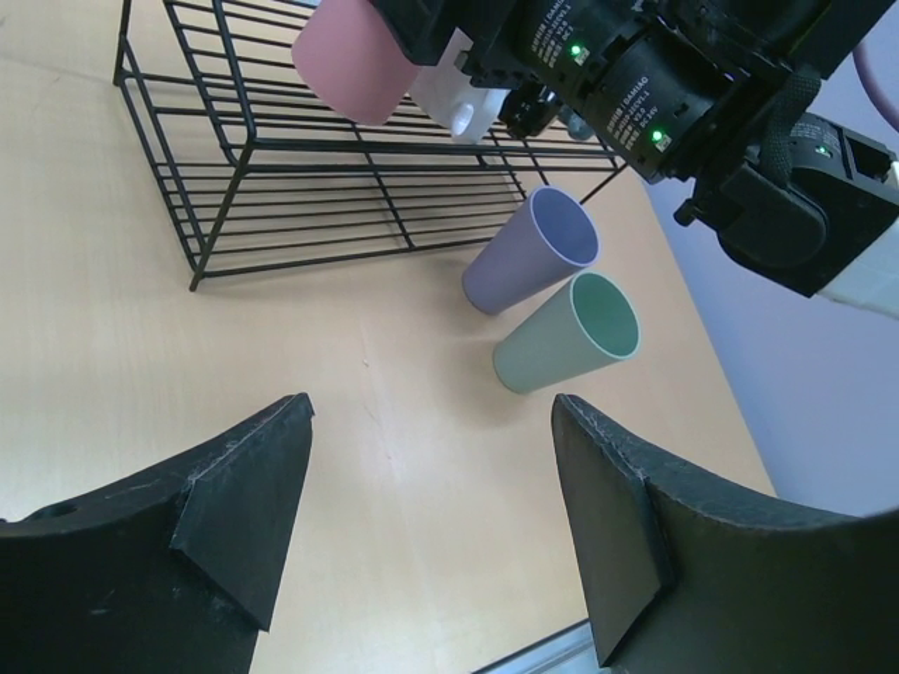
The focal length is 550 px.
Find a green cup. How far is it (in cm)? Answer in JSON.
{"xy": [569, 333], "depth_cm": 46.1}
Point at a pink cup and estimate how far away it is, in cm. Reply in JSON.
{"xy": [351, 62], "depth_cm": 32.8}
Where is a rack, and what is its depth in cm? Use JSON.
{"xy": [301, 186], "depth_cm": 50.4}
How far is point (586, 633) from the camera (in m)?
0.488
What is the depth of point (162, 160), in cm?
43.3
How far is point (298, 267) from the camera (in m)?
0.469
